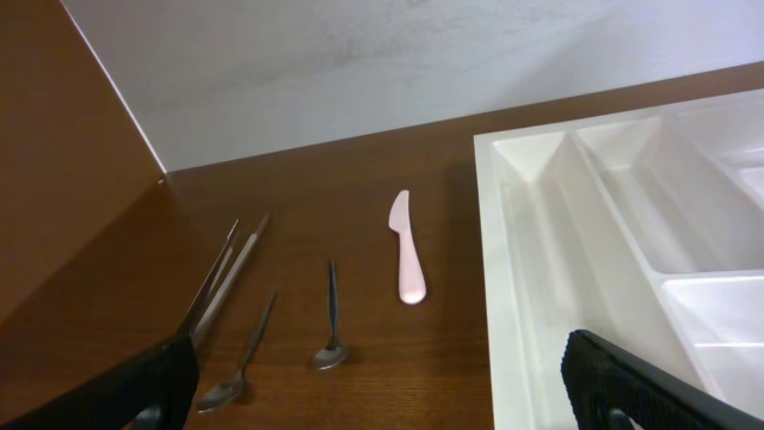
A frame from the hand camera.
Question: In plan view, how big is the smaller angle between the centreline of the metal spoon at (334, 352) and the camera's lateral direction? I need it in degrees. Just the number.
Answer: 89

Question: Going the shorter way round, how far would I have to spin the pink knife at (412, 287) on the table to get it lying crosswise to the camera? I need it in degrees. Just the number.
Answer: 88

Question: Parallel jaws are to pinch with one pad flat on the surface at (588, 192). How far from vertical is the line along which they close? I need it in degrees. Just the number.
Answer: 83

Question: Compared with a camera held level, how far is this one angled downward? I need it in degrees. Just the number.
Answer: 34

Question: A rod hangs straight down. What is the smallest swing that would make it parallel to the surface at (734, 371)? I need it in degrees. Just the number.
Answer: 89

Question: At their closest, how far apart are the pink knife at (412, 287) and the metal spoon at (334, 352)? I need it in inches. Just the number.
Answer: 2.0

